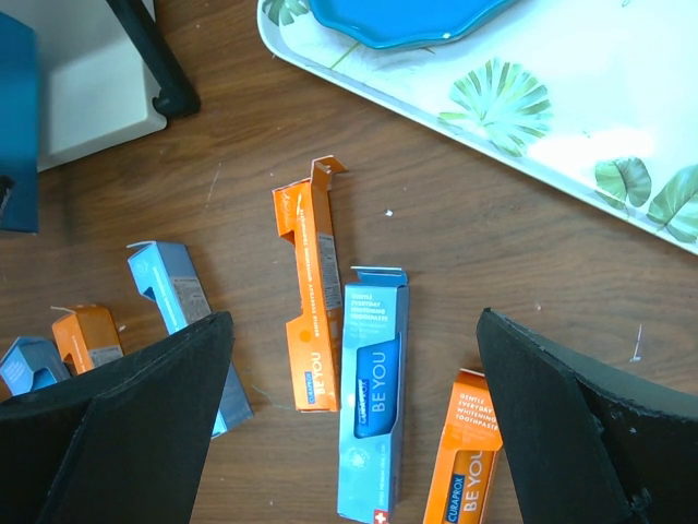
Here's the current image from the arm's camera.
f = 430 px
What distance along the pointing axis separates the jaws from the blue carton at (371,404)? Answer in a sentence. The approach depth from the fingertips to the blue carton at (371,404) is about 3 centimeters.
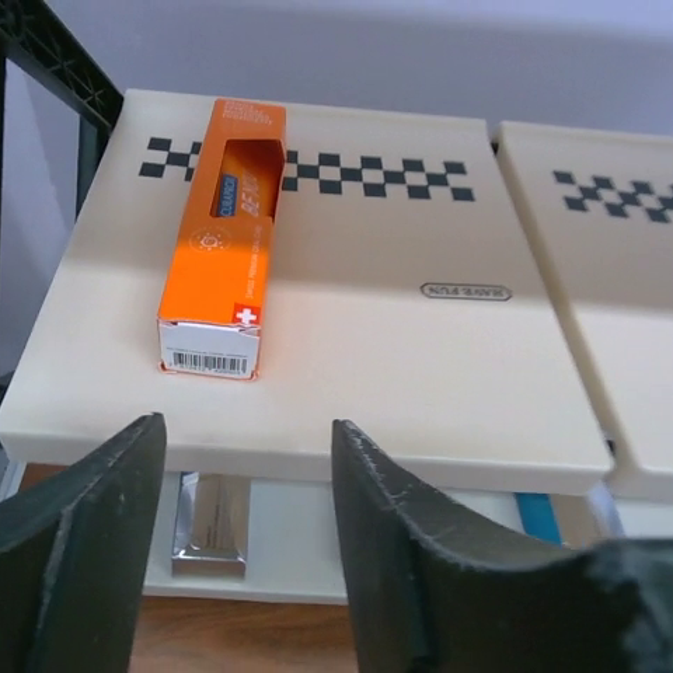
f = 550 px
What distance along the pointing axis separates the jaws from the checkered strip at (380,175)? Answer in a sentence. The approach depth from the fingertips to the checkered strip at (380,175) is about 19 centimeters.
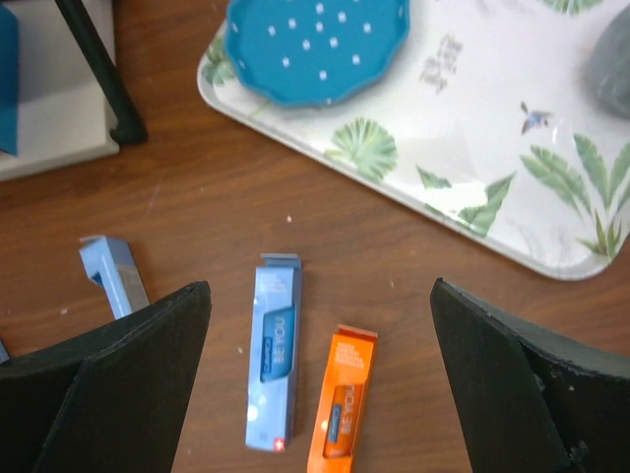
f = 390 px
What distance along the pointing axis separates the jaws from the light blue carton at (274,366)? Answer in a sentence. The approach depth from the fingertips to the light blue carton at (274,366) is about 6 centimeters.
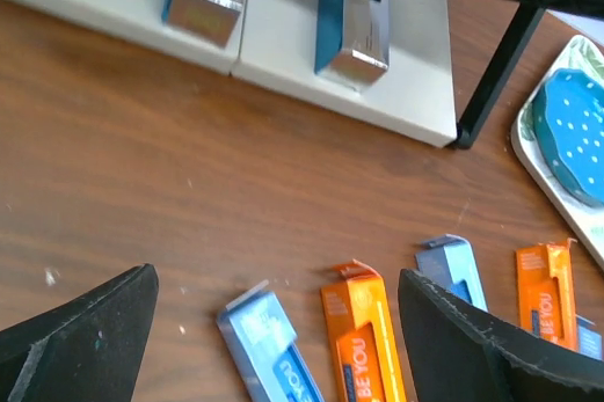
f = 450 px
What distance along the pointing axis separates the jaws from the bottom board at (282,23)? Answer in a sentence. The approach depth from the fingertips to the bottom board at (282,23) is about 28 centimeters.
